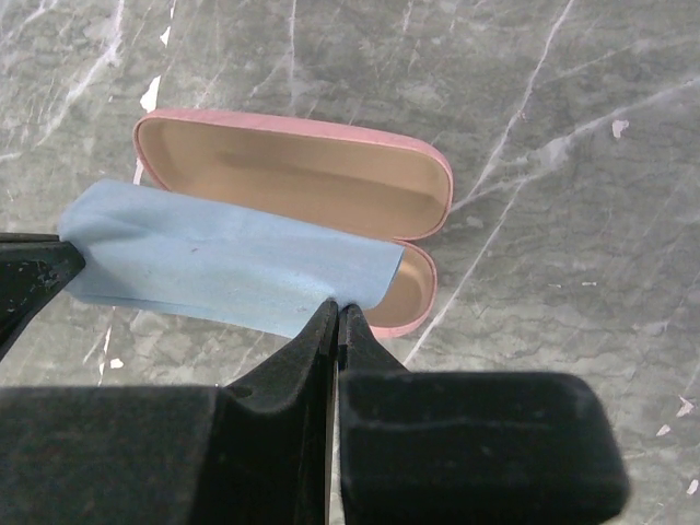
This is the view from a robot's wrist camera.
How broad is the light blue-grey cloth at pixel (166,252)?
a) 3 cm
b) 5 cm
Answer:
b)
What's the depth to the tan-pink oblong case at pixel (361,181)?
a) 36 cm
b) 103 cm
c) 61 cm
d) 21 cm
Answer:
d)
